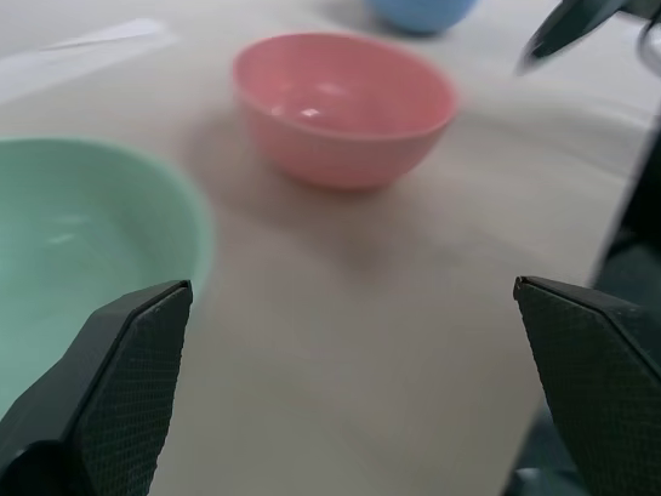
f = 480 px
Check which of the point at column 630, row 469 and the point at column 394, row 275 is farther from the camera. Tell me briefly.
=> Looks like the point at column 394, row 275.
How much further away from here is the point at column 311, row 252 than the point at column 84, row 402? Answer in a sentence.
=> The point at column 311, row 252 is 7.1 inches farther back.
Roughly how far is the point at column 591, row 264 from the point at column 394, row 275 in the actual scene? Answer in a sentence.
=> That's roughly 4.6 inches.
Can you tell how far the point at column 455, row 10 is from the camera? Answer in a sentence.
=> It's about 18.4 inches away.
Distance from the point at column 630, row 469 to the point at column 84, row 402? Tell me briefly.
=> 2.9 inches
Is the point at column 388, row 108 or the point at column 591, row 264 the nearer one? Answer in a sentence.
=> The nearer one is the point at column 591, row 264.
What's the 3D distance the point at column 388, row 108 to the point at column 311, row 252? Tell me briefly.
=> Best guess: 5.6 inches.
